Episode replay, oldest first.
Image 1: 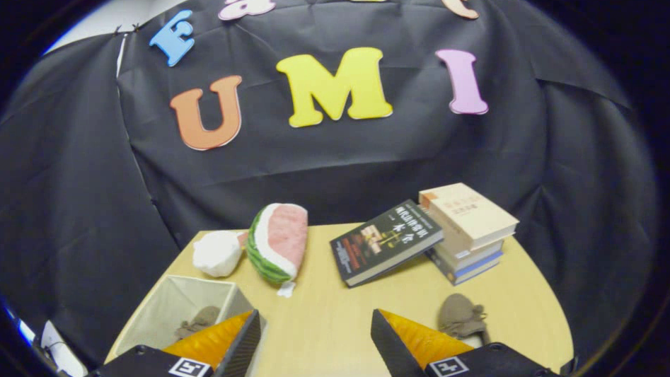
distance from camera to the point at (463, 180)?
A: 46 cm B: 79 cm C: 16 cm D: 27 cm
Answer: B
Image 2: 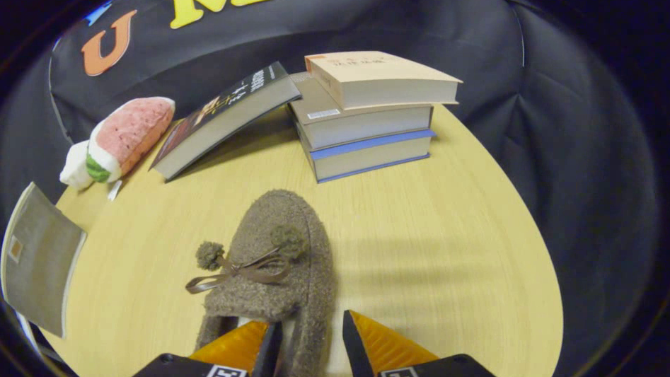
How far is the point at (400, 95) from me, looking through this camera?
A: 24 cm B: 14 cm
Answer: A
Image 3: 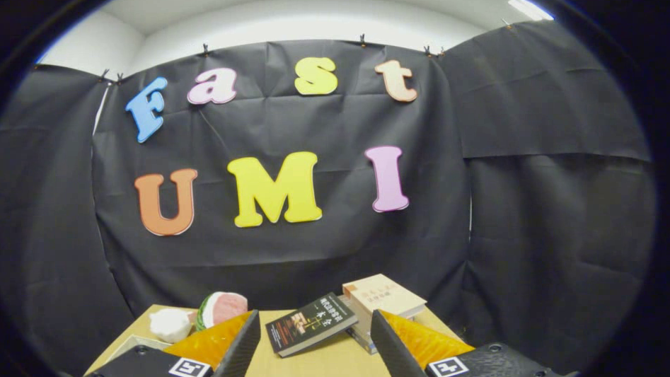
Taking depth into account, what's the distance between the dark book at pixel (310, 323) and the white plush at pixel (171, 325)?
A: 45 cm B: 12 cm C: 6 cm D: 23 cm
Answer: A
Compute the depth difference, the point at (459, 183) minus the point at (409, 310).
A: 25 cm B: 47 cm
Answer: B
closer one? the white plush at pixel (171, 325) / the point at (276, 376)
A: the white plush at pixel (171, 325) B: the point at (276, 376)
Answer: B
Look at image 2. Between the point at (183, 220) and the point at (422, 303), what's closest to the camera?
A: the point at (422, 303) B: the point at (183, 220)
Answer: A
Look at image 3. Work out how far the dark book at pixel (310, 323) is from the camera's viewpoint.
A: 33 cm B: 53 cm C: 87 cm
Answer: B
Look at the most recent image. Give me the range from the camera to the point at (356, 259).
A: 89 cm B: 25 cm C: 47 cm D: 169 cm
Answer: A
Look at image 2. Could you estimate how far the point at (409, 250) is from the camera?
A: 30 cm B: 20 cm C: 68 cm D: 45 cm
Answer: B
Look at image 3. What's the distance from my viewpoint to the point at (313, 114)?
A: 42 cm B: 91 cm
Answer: B
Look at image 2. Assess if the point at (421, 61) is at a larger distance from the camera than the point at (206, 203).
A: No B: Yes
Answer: B
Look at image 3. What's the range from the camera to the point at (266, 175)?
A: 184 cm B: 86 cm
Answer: B
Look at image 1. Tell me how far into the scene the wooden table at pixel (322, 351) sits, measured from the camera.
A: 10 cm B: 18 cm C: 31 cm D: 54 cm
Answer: C
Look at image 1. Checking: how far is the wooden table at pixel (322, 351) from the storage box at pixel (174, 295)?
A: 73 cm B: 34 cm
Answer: B
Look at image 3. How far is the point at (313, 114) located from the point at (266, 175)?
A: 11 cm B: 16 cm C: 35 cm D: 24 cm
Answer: C
